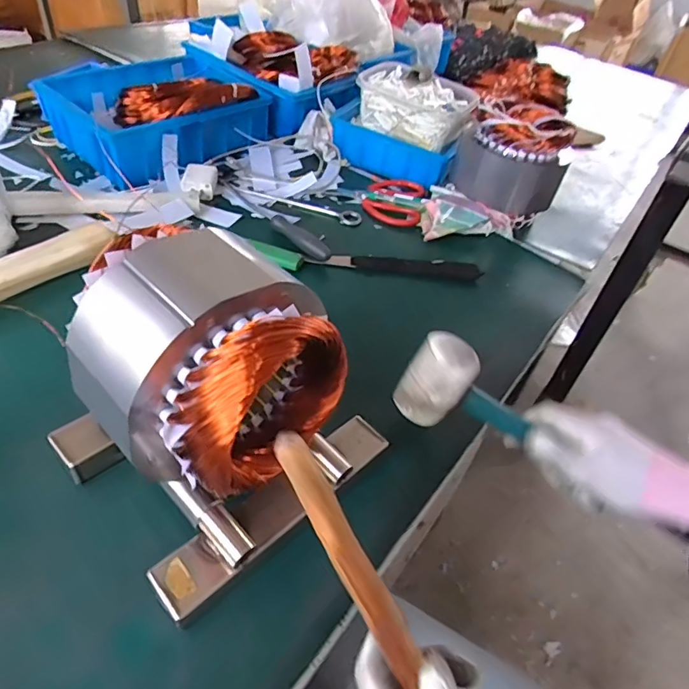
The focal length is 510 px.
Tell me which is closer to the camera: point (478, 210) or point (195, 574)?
point (195, 574)

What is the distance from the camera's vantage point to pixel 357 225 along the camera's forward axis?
2.227 ft

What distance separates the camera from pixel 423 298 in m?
0.62

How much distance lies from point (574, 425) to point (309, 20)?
855 millimetres

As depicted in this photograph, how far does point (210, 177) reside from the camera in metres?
0.68

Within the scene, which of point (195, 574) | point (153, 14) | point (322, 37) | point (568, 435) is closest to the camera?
point (195, 574)

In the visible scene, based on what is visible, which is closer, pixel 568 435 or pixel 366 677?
pixel 366 677

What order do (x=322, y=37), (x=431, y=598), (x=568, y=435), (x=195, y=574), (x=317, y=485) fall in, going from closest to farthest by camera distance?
(x=317, y=485)
(x=195, y=574)
(x=568, y=435)
(x=322, y=37)
(x=431, y=598)

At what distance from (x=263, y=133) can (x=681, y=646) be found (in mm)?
1269

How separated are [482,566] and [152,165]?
39.83 inches

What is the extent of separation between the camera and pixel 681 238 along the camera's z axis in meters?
1.80

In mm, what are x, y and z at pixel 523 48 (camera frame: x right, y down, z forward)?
(431, -714, 1220)

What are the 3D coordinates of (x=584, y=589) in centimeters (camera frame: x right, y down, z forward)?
(51.9, 53.1, 109.3)

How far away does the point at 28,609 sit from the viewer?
31.7 cm

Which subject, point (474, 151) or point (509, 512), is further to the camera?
point (509, 512)

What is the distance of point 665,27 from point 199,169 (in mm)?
2523

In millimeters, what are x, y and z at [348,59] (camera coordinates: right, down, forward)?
(6, -474, 841)

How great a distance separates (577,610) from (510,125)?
3.251ft

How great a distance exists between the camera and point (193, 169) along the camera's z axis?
693 millimetres

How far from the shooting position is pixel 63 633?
0.31 meters

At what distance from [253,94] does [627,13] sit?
7.821 feet

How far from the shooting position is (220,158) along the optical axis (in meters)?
0.75

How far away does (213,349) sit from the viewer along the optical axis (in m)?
0.28
